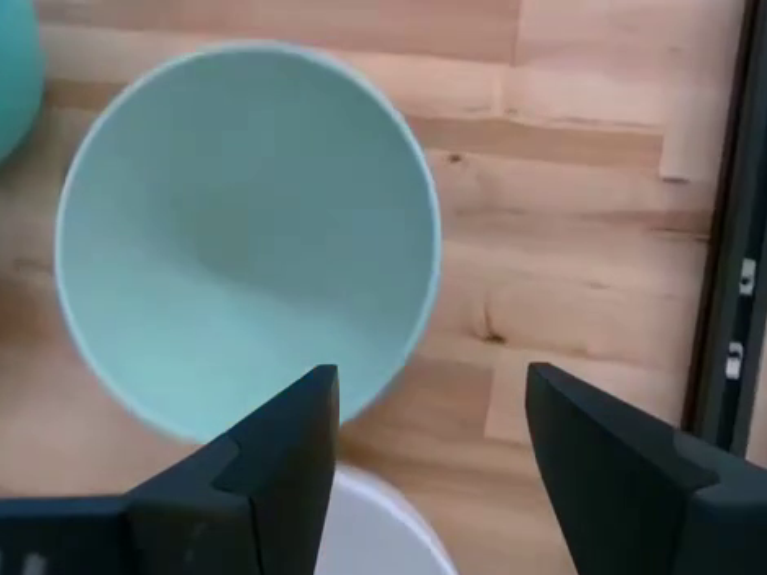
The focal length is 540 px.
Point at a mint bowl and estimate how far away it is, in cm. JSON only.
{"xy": [248, 245], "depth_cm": 27.1}
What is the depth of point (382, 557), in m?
0.197
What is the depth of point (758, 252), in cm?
22.9
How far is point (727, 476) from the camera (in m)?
0.063
